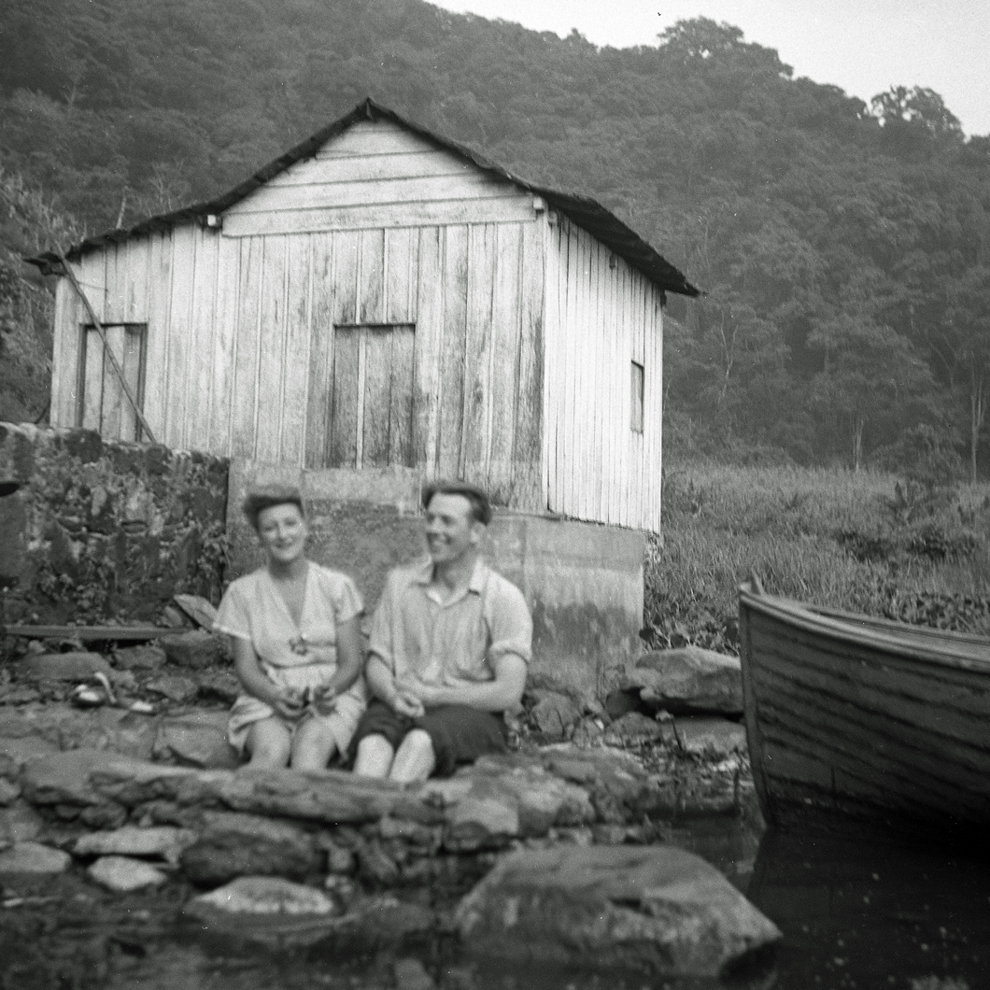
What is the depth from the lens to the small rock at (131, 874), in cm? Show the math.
Edge pixels: (87, 873), (164, 874)
Real size parallel to the image plane ≈ 31.5 cm
Size in pixels = √((164 − 87)² + (874 − 873)²) = 77 px
Focal length ≈ 1290 px
Distance = focal length × real size / size in pixels = 1290 × 31.5 / 77 = 527.7 cm
